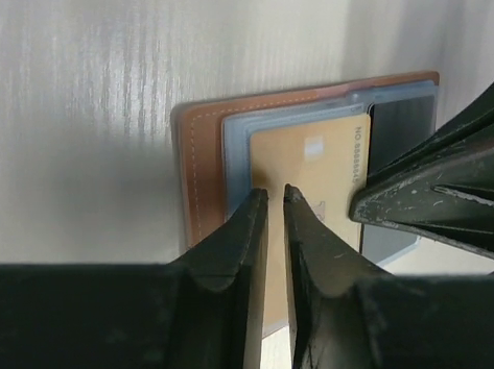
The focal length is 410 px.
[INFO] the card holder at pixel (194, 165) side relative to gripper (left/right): left
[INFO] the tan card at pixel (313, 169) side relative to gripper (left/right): right
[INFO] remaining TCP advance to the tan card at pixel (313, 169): 0.7 inches
